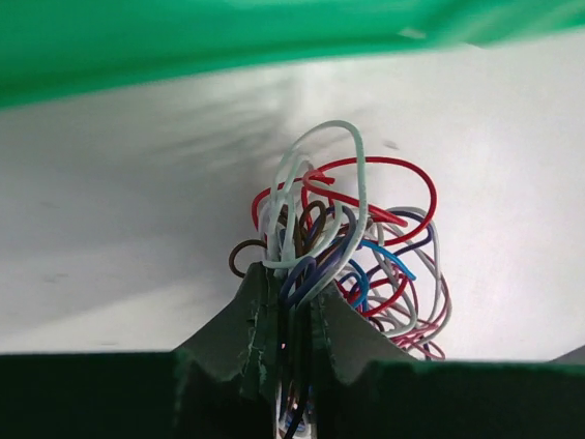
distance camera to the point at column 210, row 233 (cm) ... 15.4
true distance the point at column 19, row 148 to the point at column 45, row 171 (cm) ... 0.9
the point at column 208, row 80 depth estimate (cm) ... 12.1
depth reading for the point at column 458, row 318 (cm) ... 26.9
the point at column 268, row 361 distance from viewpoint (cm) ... 7.0
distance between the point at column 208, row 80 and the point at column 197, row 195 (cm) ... 3.8
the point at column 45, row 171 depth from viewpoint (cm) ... 12.2
